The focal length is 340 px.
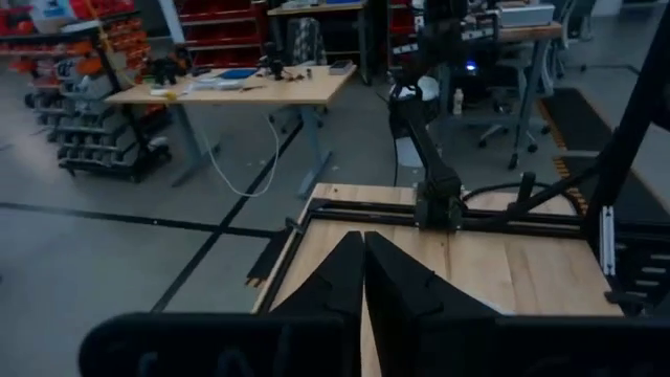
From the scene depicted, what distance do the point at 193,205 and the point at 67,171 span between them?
1.884 metres

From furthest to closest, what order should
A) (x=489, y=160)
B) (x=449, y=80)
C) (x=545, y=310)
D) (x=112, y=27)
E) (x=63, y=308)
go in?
(x=112, y=27) > (x=489, y=160) > (x=449, y=80) > (x=63, y=308) > (x=545, y=310)

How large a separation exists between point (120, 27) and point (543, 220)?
154.94 inches

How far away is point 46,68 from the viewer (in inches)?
112.13

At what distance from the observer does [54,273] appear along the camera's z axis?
232.3 centimetres

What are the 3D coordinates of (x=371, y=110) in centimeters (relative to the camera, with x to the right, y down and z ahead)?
(40.6, -98.4, 410.1)

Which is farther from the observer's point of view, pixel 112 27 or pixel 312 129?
pixel 112 27

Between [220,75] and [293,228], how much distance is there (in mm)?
2367

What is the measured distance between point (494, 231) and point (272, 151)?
112.41 inches

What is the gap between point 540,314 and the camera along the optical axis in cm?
69.7

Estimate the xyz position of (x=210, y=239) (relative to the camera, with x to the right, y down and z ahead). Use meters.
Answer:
(-0.915, 0.342, 2.446)

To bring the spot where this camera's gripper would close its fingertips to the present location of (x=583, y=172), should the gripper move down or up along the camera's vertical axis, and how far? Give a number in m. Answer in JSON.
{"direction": "up", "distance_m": 0.064}

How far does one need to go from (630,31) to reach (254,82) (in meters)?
6.238

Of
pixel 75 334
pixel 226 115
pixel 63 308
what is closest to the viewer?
pixel 75 334

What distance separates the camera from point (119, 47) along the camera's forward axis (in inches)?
124.52

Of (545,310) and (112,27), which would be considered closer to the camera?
(545,310)

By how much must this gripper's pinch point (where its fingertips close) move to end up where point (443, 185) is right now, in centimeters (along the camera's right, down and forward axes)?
(25.6, -3.4, 74.3)

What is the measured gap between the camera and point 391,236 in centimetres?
93.6

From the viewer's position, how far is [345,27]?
485.1 cm

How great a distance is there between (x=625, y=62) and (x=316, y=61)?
421.0 cm

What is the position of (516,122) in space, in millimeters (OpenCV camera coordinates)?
(1419, -554, 2668)

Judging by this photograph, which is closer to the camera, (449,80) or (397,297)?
(397,297)

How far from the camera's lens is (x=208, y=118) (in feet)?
14.526

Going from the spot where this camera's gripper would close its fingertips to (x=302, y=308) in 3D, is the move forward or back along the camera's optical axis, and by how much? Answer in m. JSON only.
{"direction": "back", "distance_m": 0.049}

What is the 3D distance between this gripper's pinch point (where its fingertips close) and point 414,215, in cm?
90.6

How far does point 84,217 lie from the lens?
286.0cm

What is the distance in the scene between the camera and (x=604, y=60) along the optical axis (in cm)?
464.3
